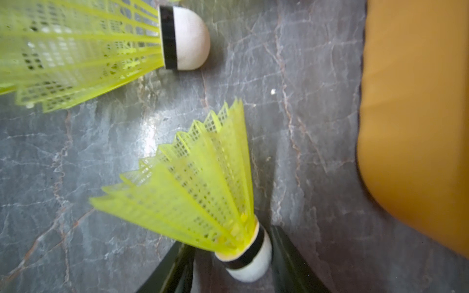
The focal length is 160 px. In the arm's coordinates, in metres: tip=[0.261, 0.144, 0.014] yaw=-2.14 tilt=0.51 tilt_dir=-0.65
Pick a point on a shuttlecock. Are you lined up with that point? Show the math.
Shuttlecock: pixel (77, 48)
Where the gripper would land: (232, 237)
Offset right in the image ≈ -0.063 m
Offset up in the image ≈ 0.084 m
Image right, in the arm's axes = (cos(yaw), sin(yaw)) = (cos(-2.14), sin(-2.14)) = (-0.539, -0.842)
Image up, in the arm's axes = (-sin(yaw), cos(yaw)) = (0.842, -0.539)
Move = offset right · image right + offset up · image up = -0.063 · (-0.539, -0.842) + 0.084 · (0.842, -0.539) = (0.105, 0.008) m
Target = tip + move = (0.261, 0.144) + (0.105, 0.008) = (0.366, 0.152) m
Length of the move = √(0.105² + 0.008²) = 0.105 m
Lined up (within 0.02 m)? 0.105 ≥ 0.02, so no
